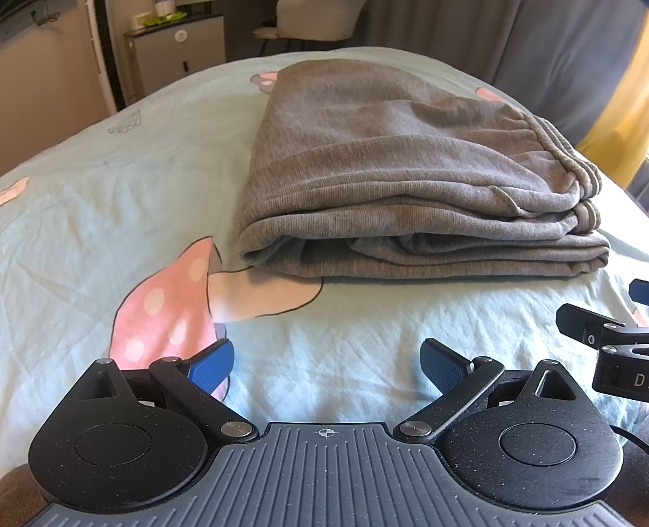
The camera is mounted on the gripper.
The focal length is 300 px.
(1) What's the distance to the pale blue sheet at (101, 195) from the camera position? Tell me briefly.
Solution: 218 mm.
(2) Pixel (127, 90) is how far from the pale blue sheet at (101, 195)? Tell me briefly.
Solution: 1373 mm or so.
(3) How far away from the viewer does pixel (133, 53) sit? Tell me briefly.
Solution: 859 mm.
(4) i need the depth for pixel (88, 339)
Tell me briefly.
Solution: Approximately 151 mm.
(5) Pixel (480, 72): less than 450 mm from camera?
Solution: no
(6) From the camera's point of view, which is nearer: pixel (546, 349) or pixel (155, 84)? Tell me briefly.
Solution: Pixel (546, 349) is nearer.
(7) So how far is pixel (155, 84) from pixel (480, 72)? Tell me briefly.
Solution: Just about 1407 mm.
